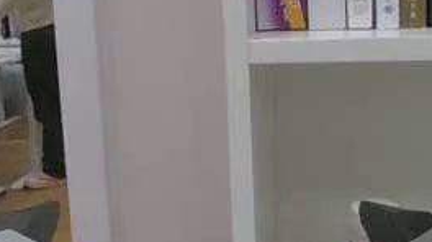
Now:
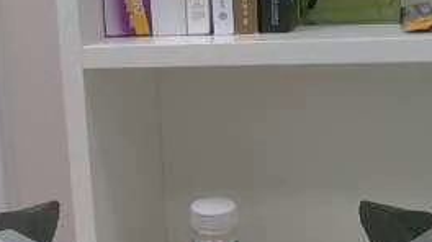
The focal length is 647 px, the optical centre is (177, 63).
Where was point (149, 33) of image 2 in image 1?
[305, 27]
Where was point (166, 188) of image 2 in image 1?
[279, 189]
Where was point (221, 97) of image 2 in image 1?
[341, 95]
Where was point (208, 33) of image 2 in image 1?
[371, 27]
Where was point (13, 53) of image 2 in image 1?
[119, 49]
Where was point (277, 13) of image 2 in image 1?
out of view
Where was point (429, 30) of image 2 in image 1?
out of view
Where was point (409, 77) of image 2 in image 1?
out of view
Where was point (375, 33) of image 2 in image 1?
out of view
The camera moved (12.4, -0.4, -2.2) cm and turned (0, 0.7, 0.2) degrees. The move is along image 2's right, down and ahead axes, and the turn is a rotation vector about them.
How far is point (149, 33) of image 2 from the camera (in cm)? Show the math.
Same point in image 1: (305, 27)
Lens distortion: small
Without the rotation = (305, 27) rotated by (0, -0.7, -0.2) degrees = (297, 27)
Shift in x = 297 - 149 = 148 px
Pixels from centre = 297 - 177 = 120 px
Depth = (focal length × move right - pixels from centre × move ahead) / shift = (647 × 12.4 - 120 × (-2.2)) / 148 = (8022.8 - (-264)) / 148 = 8286.8 / 148 = 56.0 cm
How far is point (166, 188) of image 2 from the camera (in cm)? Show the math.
Same point in image 1: (279, 189)
Lens distortion: small
Without the rotation = (279, 189) rotated by (0, -0.7, -0.2) degrees = (271, 188)
Shift in x = 271 - 166 = 105 px
Pixels from centre = 271 - 177 = 94 px
Depth = (focal length × move right - pixels from centre × move ahead) / shift = (647 × 12.4 - 94 × (-2.2)) / 105 = (8022.8 - (-206.8)) / 105 = 8229.6 / 105 = 78.4 cm
